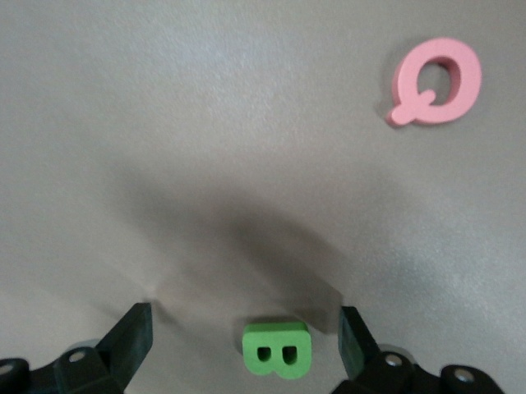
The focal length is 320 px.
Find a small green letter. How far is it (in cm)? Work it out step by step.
Location: (274, 346)
Edge pixels: (242, 350), (311, 350)
Span in pixels = 311 - 242 = 69 px
Real span ≈ 3.1 cm
Distance = focal length × real span / span in pixels = 320 × 3.1 / 69 = 14.4 cm
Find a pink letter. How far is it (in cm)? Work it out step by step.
Location: (413, 106)
Edge pixels: (392, 82), (481, 82)
Span in pixels = 481 - 392 = 89 px
Real span ≈ 3.4 cm
Distance = focal length × real span / span in pixels = 320 × 3.4 / 89 = 12.2 cm
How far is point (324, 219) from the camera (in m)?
0.143
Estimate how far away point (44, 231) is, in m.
0.146
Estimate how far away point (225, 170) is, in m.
0.140
